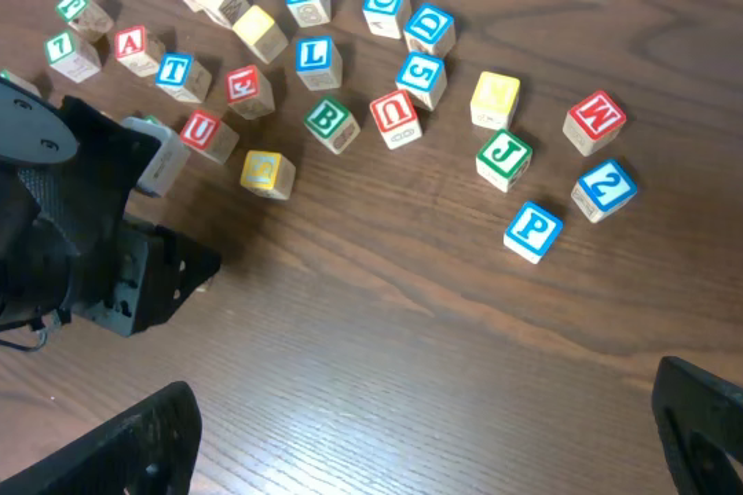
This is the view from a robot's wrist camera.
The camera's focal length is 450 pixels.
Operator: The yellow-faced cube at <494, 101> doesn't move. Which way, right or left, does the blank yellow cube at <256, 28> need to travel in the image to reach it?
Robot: right
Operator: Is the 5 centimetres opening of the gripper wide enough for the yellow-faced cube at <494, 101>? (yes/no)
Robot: yes
